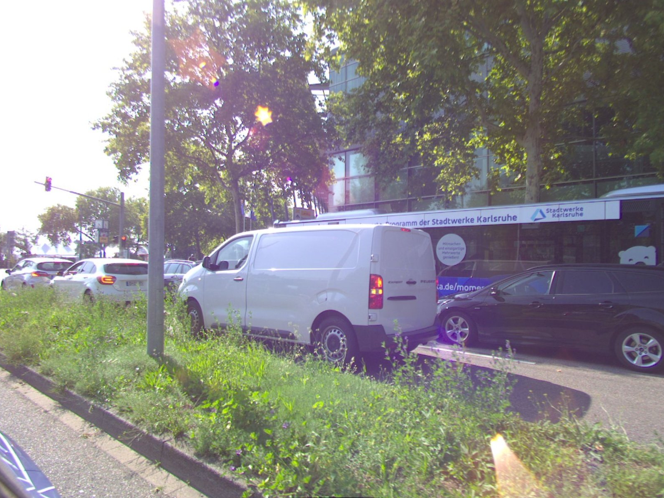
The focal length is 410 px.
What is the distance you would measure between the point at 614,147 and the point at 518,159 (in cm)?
361

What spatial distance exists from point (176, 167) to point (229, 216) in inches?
1213

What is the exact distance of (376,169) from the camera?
18.6 m

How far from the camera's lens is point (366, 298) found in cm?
495

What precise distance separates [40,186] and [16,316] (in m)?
19.5

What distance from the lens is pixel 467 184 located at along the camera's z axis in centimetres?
1887

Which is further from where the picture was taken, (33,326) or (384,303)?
(33,326)

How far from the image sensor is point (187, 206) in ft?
166

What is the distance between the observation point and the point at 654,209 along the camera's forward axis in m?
7.70

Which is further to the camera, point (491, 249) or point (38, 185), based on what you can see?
point (38, 185)

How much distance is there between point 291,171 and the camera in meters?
24.3

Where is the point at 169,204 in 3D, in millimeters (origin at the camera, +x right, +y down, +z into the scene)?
(-20034, -5351, 51682)

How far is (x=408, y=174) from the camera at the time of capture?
18.3 metres

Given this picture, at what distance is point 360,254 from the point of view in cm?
511

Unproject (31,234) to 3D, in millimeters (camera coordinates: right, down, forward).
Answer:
(-56984, -2645, 79918)

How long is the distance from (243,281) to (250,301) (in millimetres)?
355

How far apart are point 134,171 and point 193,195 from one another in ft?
100

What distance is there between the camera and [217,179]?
918 inches

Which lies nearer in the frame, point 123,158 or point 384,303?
point 384,303

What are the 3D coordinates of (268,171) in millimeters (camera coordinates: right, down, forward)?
(-3980, -4755, 26149)

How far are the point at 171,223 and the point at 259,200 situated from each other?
2957 centimetres

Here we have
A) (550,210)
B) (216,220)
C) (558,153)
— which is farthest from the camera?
(216,220)

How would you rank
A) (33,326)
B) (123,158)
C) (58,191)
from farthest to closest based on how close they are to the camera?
(58,191) > (123,158) > (33,326)
